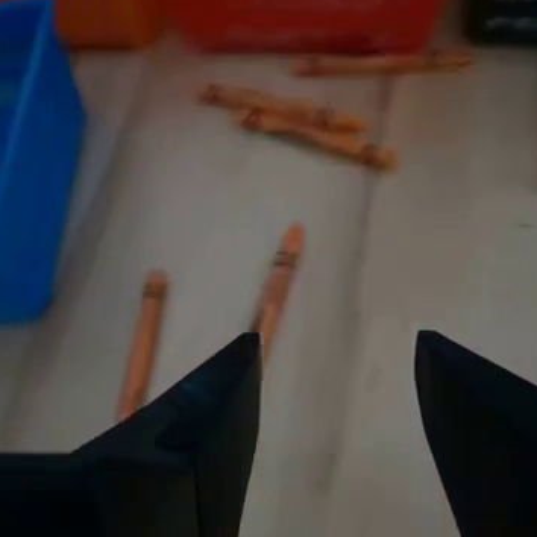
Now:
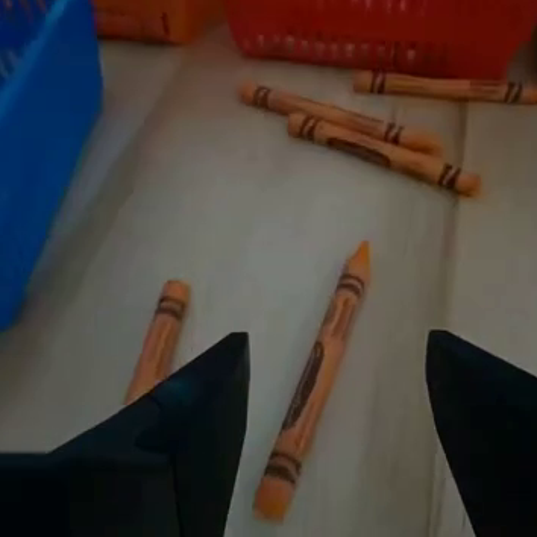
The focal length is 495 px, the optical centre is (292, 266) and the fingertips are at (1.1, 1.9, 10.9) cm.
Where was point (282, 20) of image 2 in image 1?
[226, 21]
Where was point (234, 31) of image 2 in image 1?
[186, 35]
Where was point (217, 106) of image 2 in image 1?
[179, 107]
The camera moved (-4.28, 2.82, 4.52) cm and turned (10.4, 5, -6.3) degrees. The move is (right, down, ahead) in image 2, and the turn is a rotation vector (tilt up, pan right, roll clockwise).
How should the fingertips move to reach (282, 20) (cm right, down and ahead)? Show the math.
Same point in image 1: (226, 21)
Lens distortion: small
Corrected for the turn = (226, 21) rotated by (-10.4, -5, 6.3) degrees = (209, 115)
Parallax in y = 115 − 20 = 95 px
Pixels from centre = 115 − 266 = -151 px
Depth = (focal length × move down − pixels from centre × move ahead) ÷ parallax = (495 × 2.82 − (-151) × 4.52) ÷ 95 = (1395.9 − (-682.52)) ÷ 95 = 2078.42 ÷ 95 = 21.9 cm
Right of the camera = (x − centre x) × depth ÷ focal length = (282 − 292) × 21.9 ÷ 495 = -0.4 cm
Down from the camera = (y − centre y) × depth ÷ focal length = (20 − 266) × 21.9 ÷ 495 = -10.9 cm
From the fingertips = (right, down, depth) − fingertips = (-0.4, -10.9, 21.9) − (1.1, 1.9, 10.9) = (-1.5, -12.8, 11.0) cm
Between the fingers? no
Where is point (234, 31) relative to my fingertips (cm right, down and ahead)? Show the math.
Same point in image 1: (186, 35)
Lens distortion: small
Corrected for the turn = (186, 35) rotated by (-10.4, -5, 6.3) degrees = (169, 122)
Parallax in y = 122 − 31 = 91 px
Pixels from centre = 122 − 266 = -144 px
Depth = (focal length × move down − pixels from centre × move ahead) ÷ parallax = (495 × 2.82 − (-144) × 4.52) ÷ 91 = (1395.9 − (-650.88)) ÷ 91 = 2046.78 ÷ 91 = 22.5 cm
Right of the camera = (x − centre x) × depth ÷ focal length = (234 − 292) × 22.5 ÷ 495 = -2.6 cm
Down from the camera = (y − centre y) × depth ÷ focal length = (31 − 266) × 22.5 ÷ 495 = -10.7 cm
From the fingertips = (right, down, depth) − fingertips = (-2.6, -10.7, 22.5) − (1.1, 1.9, 10.9) = (-3.7, -12.6, 11.6) cm
Between the fingers? no
